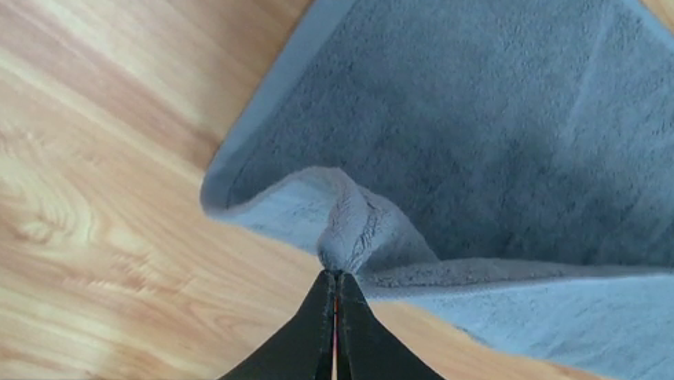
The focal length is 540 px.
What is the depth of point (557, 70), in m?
0.265
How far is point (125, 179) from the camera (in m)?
0.260
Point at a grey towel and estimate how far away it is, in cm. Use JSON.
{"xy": [567, 171], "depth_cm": 30.2}
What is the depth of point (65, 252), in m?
0.277
